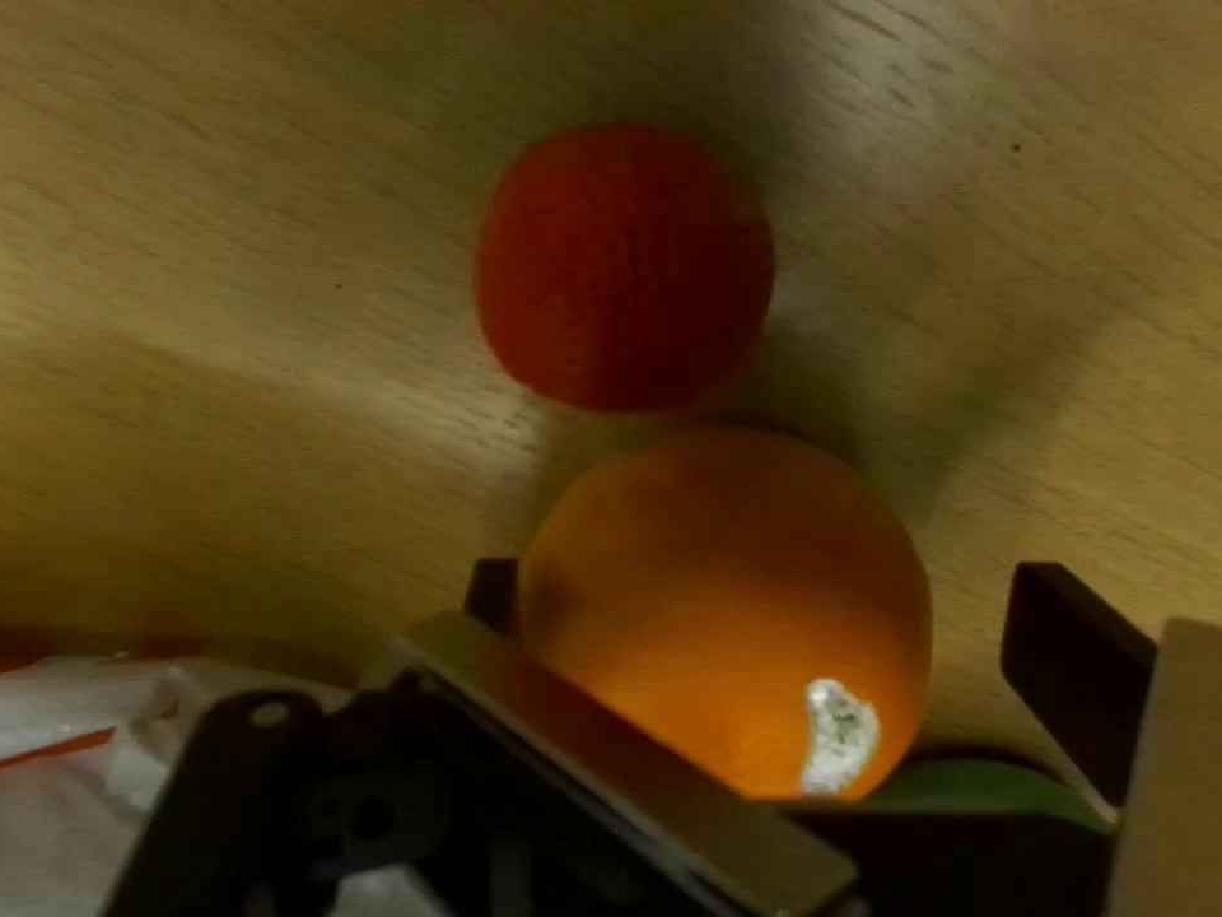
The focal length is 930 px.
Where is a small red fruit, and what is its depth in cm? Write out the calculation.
Position in the image: (624, 266)
Edges: (474, 268), (774, 268)
Apparent size = 774 - 474 = 300 px
True size ≈ 4.4 cm
Distance = focal length × true size / apparent size = 930 × 4.4 / 300 = 13.6 cm
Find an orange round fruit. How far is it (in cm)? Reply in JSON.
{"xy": [728, 599], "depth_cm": 14.2}
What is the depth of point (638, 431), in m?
0.187
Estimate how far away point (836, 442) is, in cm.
18.6
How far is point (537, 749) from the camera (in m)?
0.091
